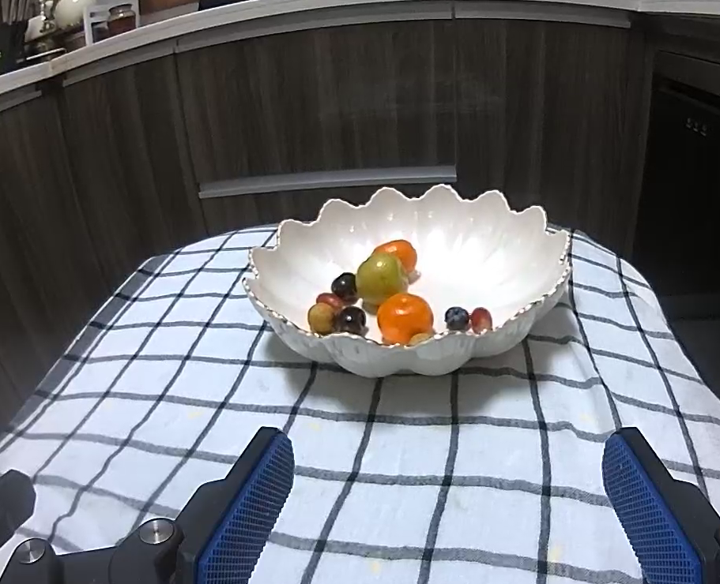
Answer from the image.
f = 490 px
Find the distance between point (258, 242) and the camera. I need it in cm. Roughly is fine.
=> 62 cm
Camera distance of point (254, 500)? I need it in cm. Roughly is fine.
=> 9 cm
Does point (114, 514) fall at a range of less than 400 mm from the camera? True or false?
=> true
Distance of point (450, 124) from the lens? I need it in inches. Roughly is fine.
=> 37 in
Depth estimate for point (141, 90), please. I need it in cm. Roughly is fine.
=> 96 cm
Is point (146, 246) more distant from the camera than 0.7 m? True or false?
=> true
